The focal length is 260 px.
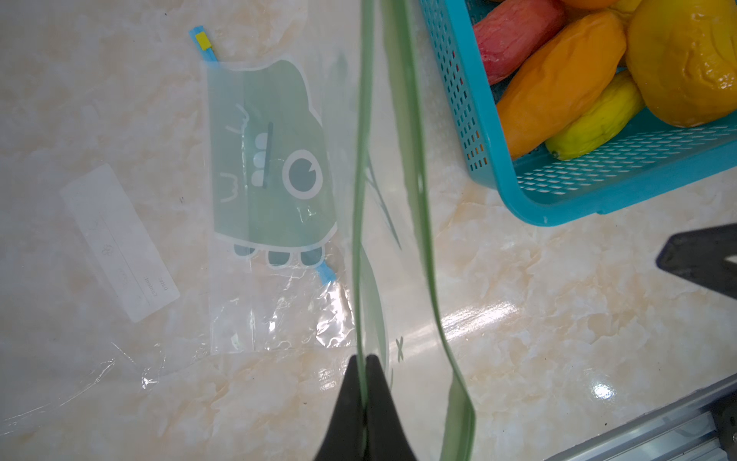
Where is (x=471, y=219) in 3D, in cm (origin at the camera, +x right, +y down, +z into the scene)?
(11.0, -0.5, 26.8)

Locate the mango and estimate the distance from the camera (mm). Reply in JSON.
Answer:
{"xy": [558, 80], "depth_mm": 196}

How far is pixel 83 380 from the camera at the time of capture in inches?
9.63

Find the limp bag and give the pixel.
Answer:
(393,160)

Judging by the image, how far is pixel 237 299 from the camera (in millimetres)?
253

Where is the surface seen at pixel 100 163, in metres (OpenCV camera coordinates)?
(-0.250, -0.053, 0.243)

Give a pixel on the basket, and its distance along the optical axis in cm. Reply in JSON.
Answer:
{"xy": [558, 199], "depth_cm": 17.1}

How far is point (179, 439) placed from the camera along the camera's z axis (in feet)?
0.822

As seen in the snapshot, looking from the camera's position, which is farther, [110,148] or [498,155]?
[110,148]

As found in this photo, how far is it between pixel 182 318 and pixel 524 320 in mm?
346

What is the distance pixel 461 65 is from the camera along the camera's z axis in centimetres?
16.1

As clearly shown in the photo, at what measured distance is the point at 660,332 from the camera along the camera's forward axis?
0.284 metres

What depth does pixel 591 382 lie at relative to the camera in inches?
11.00

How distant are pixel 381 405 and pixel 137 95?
12.74 inches

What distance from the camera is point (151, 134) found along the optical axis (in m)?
0.246

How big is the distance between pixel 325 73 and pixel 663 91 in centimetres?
28.7

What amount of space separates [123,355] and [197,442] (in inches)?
4.18

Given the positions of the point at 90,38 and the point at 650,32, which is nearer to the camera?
the point at 650,32

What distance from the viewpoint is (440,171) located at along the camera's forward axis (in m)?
0.265

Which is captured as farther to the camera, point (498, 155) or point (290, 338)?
point (290, 338)
